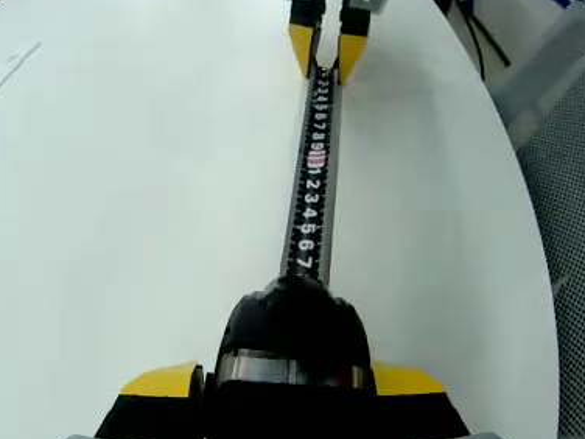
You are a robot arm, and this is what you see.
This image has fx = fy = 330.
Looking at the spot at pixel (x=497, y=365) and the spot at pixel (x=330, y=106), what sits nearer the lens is the spot at pixel (x=497, y=365).
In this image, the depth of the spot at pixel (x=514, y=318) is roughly 16.7 cm.
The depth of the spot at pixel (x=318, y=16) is 22.2 cm.
